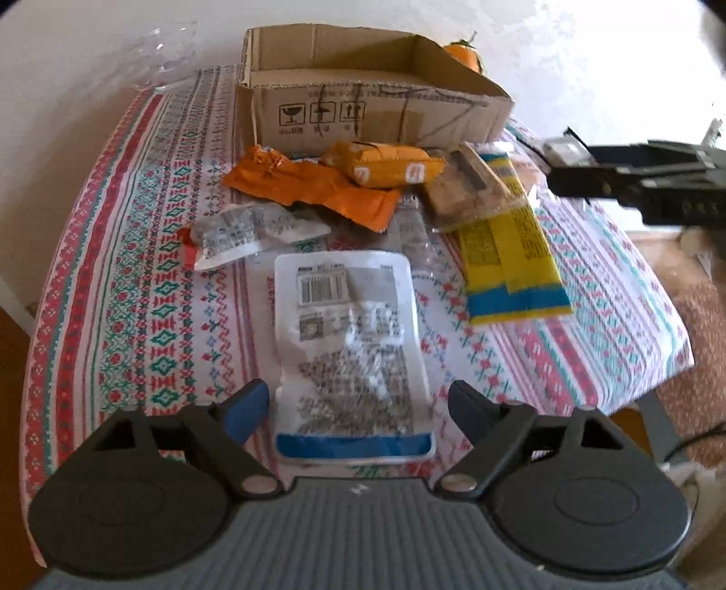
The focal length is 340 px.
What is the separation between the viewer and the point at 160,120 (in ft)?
0.967

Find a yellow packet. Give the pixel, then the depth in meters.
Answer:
(513,263), 0.206 meters

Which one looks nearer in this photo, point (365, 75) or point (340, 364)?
point (340, 364)

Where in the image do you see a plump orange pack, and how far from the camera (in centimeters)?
(381, 164), 20.7 centimeters

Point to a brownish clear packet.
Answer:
[467, 186]

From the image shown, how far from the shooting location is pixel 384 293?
0.606ft

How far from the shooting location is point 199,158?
25.2 centimetres

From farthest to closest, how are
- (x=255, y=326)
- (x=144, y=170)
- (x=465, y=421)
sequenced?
(x=144, y=170)
(x=255, y=326)
(x=465, y=421)

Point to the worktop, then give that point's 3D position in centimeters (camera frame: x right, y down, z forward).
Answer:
(135, 272), at (-14.6, -2.1, 18.5)

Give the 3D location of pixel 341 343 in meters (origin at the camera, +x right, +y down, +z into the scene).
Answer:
(-0.009, 0.019, 0.169)

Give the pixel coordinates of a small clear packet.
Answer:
(254, 231)

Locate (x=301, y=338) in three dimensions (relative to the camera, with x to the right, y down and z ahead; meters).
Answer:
(-0.029, 0.017, 0.166)

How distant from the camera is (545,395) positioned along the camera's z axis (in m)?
0.174

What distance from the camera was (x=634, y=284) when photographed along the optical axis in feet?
0.811

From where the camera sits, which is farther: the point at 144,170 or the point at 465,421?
the point at 144,170

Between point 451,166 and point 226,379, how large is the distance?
0.216m

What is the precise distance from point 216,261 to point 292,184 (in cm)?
7.7

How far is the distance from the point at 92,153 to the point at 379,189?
0.552 m

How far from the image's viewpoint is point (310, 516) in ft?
0.167

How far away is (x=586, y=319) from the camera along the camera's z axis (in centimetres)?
21.3

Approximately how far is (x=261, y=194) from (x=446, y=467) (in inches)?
8.11

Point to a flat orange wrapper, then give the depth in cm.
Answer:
[313, 186], 21.1 cm

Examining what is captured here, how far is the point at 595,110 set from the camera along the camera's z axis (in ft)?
2.030
